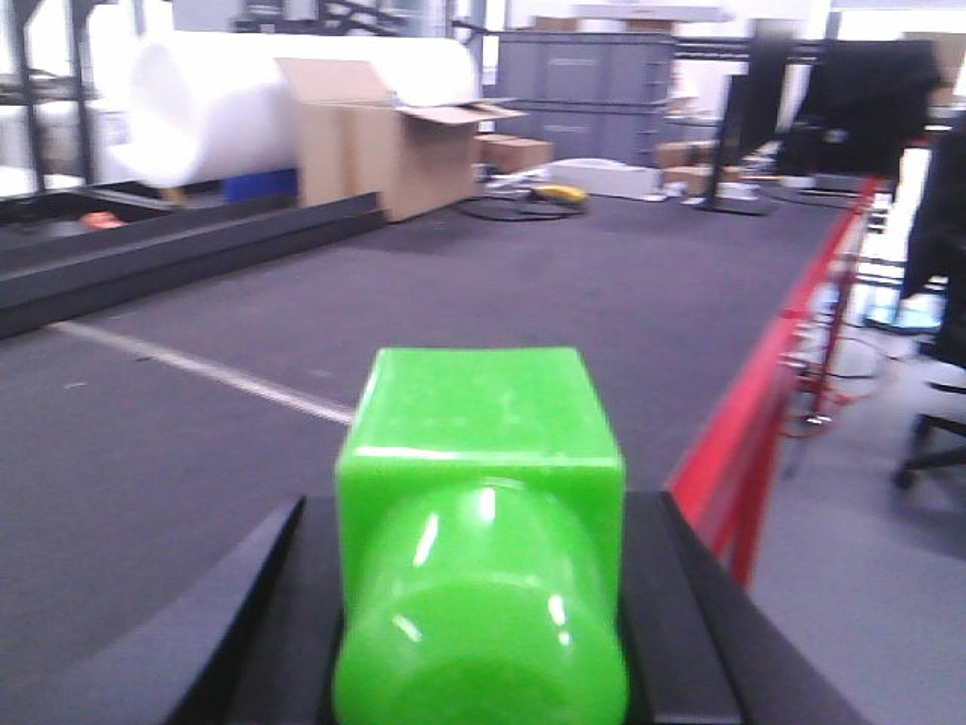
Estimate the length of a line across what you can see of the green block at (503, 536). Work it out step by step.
Physical size: about 3.5 cm
Endpoints: (340, 536), (622, 536)
Size in the image = 622 - 340 = 282 px
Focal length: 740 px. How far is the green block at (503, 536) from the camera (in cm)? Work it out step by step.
Depth = focal length * physical size / size in the image = 740 * 3.5 / 282 = 9.2 cm
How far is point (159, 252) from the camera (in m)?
1.17
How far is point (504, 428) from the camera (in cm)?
10.0
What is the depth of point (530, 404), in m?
0.11
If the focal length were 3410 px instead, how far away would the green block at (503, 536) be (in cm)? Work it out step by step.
Depth = focal length * physical size / size in the image = 3410 * 3.5 / 282 = 42.3 cm
